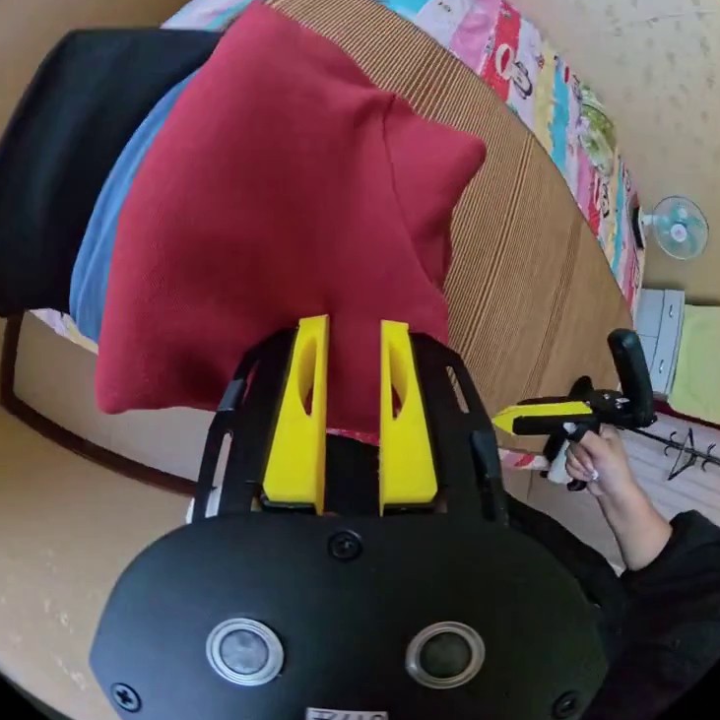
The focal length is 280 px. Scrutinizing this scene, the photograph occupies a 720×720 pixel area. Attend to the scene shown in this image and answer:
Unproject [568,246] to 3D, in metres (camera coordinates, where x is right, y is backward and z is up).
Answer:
(0.634, -0.646, 0.323)

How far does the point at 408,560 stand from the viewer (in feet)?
0.16

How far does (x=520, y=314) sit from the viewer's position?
57.9cm

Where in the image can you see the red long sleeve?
(274,213)

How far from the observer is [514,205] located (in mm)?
506

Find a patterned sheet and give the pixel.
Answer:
(511, 44)

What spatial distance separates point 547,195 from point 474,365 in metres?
0.53

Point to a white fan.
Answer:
[678,226]

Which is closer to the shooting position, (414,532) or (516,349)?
(414,532)

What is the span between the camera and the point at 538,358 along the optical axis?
65.9 centimetres

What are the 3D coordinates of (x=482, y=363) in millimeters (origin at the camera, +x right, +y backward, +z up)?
(256, -550, -12)

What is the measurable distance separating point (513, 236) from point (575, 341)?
0.49 metres

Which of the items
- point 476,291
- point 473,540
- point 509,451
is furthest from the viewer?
point 509,451

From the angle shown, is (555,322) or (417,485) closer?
(417,485)

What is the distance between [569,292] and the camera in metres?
0.69

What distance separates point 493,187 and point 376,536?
2.084 ft

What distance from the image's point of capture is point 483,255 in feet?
1.60

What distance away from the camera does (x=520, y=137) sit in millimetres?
482

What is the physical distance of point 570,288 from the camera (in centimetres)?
68.6

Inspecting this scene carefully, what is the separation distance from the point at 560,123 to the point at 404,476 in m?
1.18
